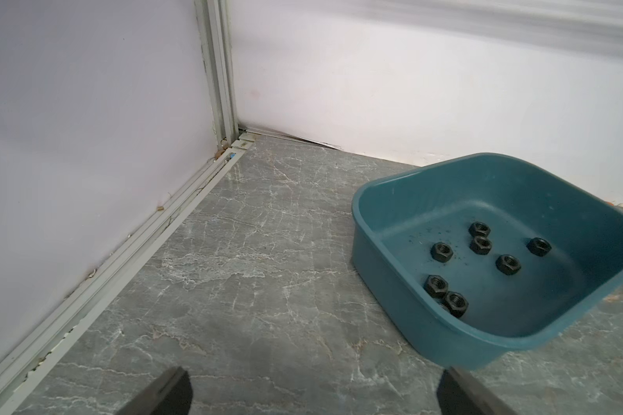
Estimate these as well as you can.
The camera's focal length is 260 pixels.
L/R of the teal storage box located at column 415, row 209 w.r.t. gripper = Right
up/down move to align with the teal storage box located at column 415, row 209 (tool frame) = 2.9 cm down
